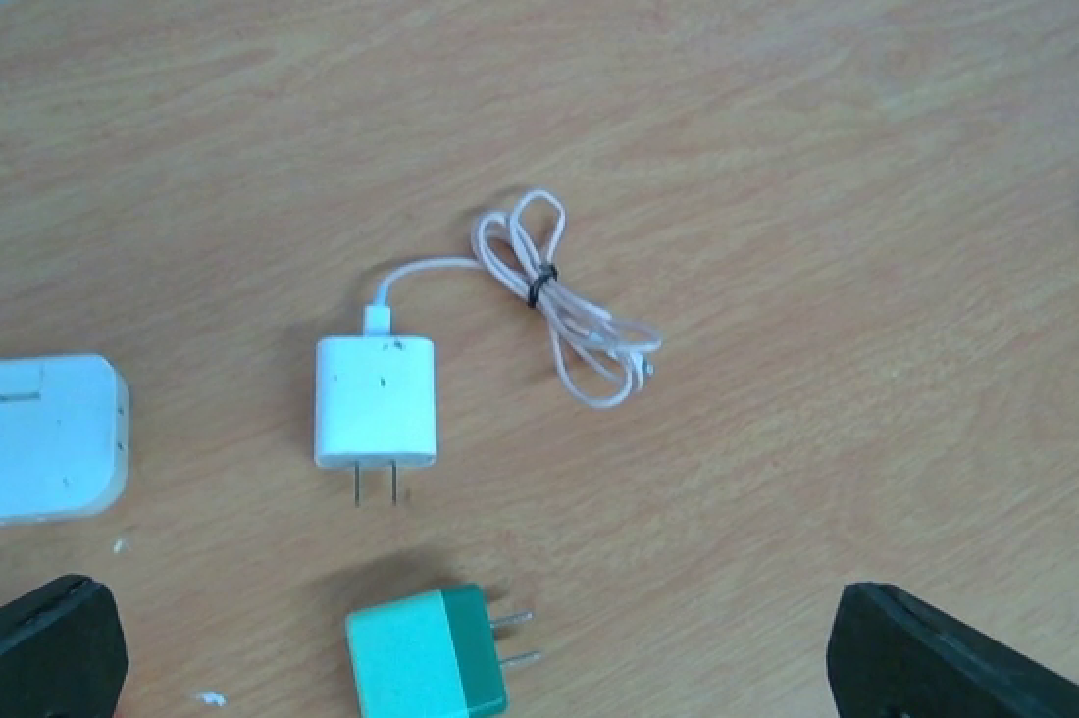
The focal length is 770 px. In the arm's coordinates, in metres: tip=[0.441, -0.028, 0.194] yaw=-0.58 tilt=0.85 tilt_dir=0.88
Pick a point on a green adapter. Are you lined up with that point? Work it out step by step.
Green adapter: pixel (416, 667)
Spot straight below the gripper: (417, 648)
Gap right in the image ≈ 0.000 m
Gap up in the image ≈ -0.005 m
Image right, in the arm's axes = (cos(yaw), sin(yaw)) = (cos(-0.58), sin(-0.58)) = (0.836, -0.548)
Image up, in the arm's axes = (-sin(yaw), cos(yaw)) = (0.548, 0.836)
Move = gap right × image right + gap up × image up = 0.000 × (0.836, -0.548) + (-0.005) × (0.548, 0.836) = (-0.003, -0.004) m
Goal = tip + move = (0.441, -0.028) + (-0.003, -0.004) = (0.438, -0.032) m
Distance to move = √((-0.003)² + (-0.004)²) = 0.005 m
Lined up (within 0.02 m)? 0.005 < 0.02, so yes
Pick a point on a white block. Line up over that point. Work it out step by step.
White block: pixel (16, 440)
Spot straight below the gripper: (417, 648)
Gap right in the image ≈ -0.137 m
Gap up in the image ≈ 0.062 m
Image right, in the arm's axes = (cos(yaw), sin(yaw)) = (cos(-0.58), sin(-0.58)) = (0.836, -0.548)
Image up, in the arm's axes = (-sin(yaw), cos(yaw)) = (0.548, 0.836)
Move = gap right × image right + gap up × image up = -0.137 × (0.836, -0.548) + 0.062 × (0.548, 0.836) = (-0.081, 0.127) m
Goal = tip + move = (0.441, -0.028) + (-0.081, 0.127) = (0.360, 0.099) m
Distance to move = √((-0.081)² + 0.127²) = 0.151 m
Lined up already (within 0.02 m)? 0.151 ≥ 0.02, so no
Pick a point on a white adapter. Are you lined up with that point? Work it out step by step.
White adapter: pixel (375, 401)
Spot straight below the gripper: (417, 648)
Gap right in the image ≈ -0.017 m
Gap up in the image ≈ 0.079 m
Image right, in the arm's axes = (cos(yaw), sin(yaw)) = (cos(-0.58), sin(-0.58)) = (0.836, -0.548)
Image up, in the arm's axes = (-sin(yaw), cos(yaw)) = (0.548, 0.836)
Move = gap right × image right + gap up × image up = -0.017 × (0.836, -0.548) + 0.079 × (0.548, 0.836) = (0.029, 0.075) m
Goal = tip + move = (0.441, -0.028) + (0.029, 0.075) = (0.470, 0.047) m
Distance to move = √(0.029² + 0.075²) = 0.080 m
Lined up (within 0.02 m)? 0.080 ≥ 0.02, so no
